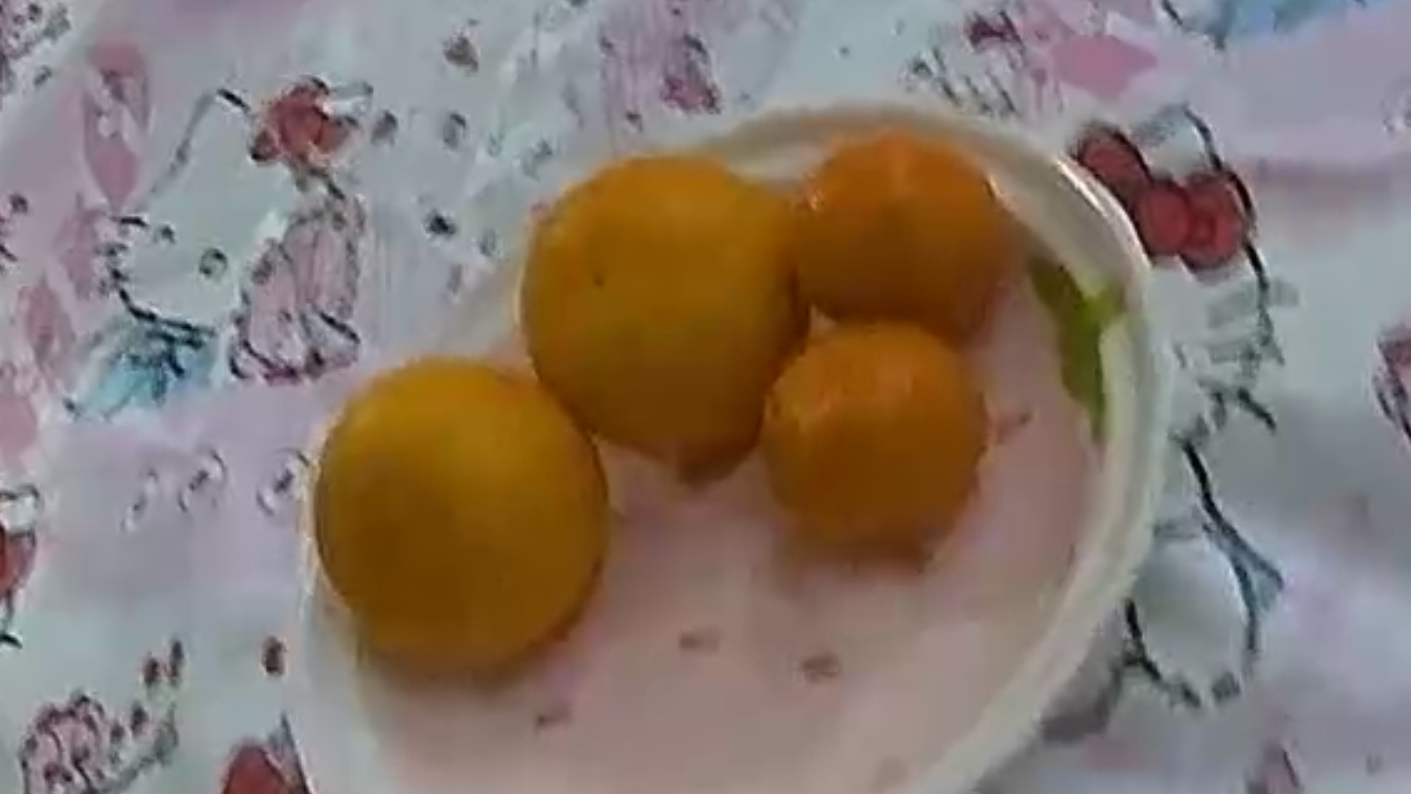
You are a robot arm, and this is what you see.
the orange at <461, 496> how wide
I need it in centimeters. Around 6.1 centimeters, I'd say.
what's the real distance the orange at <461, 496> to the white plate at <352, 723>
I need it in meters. 0.058 meters or so.
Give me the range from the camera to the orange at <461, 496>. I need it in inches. 11.7 inches from the camera.
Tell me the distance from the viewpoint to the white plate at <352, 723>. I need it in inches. It's roughly 12.5 inches from the lens.
